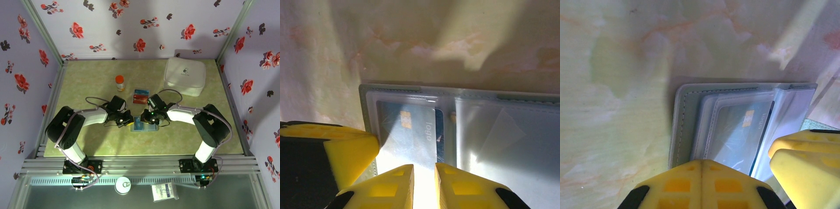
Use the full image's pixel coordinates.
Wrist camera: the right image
(1) how far in front of the tool tip is the blue credit card at pixel 738,134, along the approach
No need to be exact.
Solution: about 15mm
(2) To get my fingers lined up with the blue credit card at pixel 738,134, which way and how far do I move sideways? No need to be exact.
Solution: right 22mm
